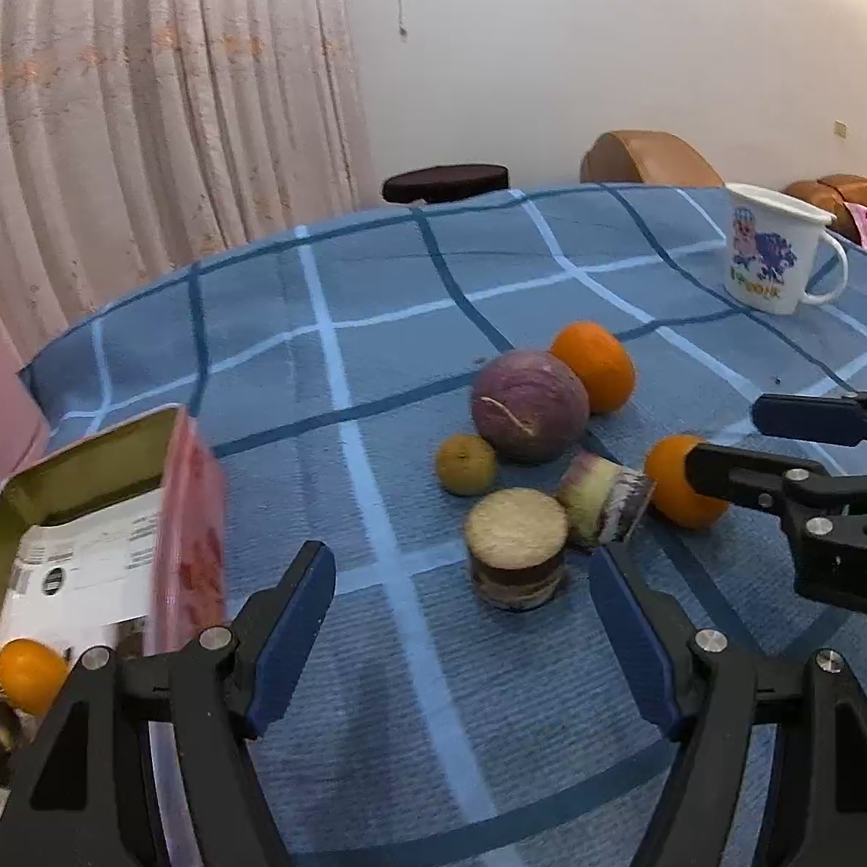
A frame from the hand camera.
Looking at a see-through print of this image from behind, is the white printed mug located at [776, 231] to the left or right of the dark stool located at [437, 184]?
left
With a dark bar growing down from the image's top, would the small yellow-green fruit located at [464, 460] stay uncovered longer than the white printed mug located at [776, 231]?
yes
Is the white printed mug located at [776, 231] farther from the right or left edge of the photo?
left
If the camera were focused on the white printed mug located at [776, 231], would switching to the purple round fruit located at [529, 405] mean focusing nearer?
yes
